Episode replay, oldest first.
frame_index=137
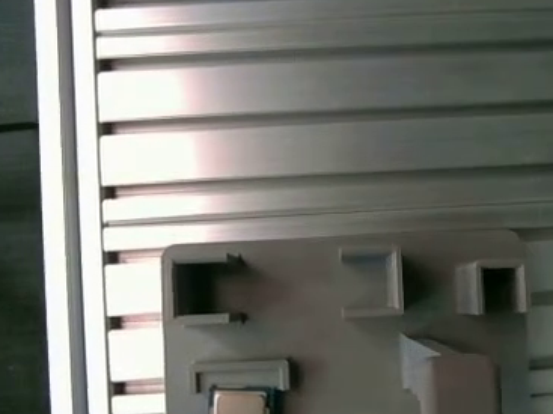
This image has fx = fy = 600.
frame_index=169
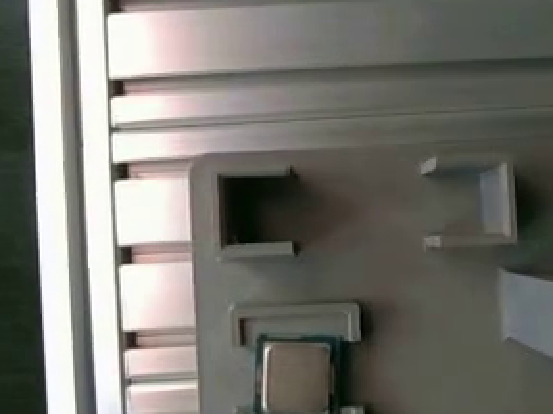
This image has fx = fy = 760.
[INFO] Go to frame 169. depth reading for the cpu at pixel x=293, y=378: 0.339m
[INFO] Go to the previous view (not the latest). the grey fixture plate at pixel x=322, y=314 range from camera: 0.354m
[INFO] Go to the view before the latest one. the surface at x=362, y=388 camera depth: 0.344m
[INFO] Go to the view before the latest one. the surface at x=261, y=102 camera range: 0.384m
